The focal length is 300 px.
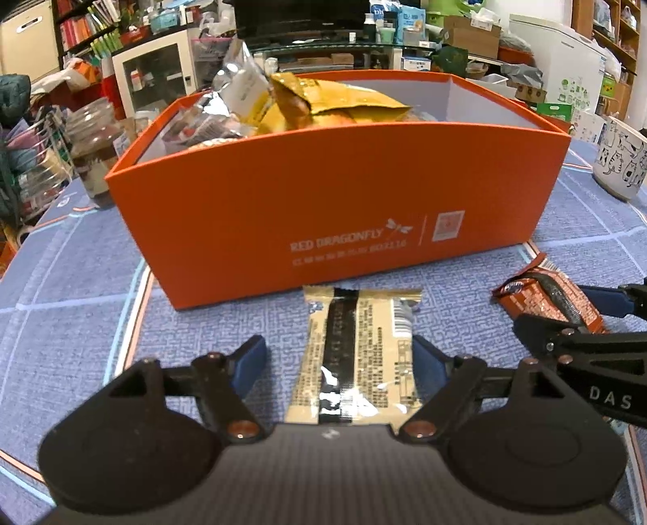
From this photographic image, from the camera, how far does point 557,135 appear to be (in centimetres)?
14.4

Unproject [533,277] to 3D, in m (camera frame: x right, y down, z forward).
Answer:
(0.128, 0.006, 0.163)

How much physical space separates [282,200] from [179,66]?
163.5cm

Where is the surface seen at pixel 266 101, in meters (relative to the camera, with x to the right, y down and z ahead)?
(-0.049, -0.120, 0.190)

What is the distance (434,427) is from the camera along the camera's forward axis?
0.201 feet

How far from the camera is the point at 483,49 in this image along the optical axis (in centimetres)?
116.1

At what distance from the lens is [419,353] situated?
0.13 metres

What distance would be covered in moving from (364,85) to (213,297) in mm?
238

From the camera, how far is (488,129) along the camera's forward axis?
0.443 feet

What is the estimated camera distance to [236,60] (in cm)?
16.9

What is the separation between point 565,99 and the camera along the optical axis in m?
1.20

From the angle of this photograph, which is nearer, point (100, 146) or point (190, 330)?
point (190, 330)

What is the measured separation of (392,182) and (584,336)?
0.414ft

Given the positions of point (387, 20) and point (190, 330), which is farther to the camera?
point (387, 20)

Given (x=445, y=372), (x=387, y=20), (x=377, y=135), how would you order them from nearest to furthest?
(x=445, y=372)
(x=377, y=135)
(x=387, y=20)

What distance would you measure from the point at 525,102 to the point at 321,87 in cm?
171.2

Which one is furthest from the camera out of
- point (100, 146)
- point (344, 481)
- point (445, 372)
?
point (100, 146)

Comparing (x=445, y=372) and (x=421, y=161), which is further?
(x=421, y=161)

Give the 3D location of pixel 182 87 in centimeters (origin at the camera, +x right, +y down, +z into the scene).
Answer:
(-80.8, -96.8, 124.5)

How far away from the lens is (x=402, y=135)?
0.13 m

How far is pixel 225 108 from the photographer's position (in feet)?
0.61

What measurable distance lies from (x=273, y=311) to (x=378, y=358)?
0.08 metres

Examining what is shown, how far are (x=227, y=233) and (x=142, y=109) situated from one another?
176.6 centimetres
